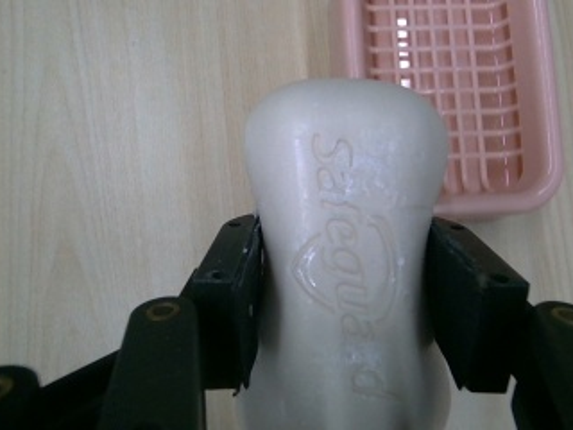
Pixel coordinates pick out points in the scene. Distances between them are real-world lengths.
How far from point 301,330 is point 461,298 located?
29mm

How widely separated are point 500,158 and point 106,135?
0.585 feet

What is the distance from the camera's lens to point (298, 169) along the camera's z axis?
72 millimetres

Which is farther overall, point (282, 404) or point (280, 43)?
point (280, 43)

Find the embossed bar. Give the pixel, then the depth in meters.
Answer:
(344, 242), 0.069 meters

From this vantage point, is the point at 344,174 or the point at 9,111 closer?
the point at 344,174

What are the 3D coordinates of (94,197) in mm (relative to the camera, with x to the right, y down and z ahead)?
(-88, -8, 182)

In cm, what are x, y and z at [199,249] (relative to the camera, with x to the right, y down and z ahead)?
(-3.9, 1.6, 18.0)

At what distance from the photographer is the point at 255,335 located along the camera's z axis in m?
0.077

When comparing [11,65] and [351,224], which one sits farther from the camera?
[11,65]

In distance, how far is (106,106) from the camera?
0.186 meters

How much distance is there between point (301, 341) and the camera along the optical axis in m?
0.069

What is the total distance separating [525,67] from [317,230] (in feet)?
0.486

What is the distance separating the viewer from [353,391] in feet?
0.219

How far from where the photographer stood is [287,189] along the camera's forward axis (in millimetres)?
72

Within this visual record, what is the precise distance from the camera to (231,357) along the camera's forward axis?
7.0 centimetres

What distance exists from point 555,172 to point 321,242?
0.130 m

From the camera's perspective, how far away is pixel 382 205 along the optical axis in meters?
0.070

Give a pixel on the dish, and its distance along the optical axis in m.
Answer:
(468, 99), 0.169 m
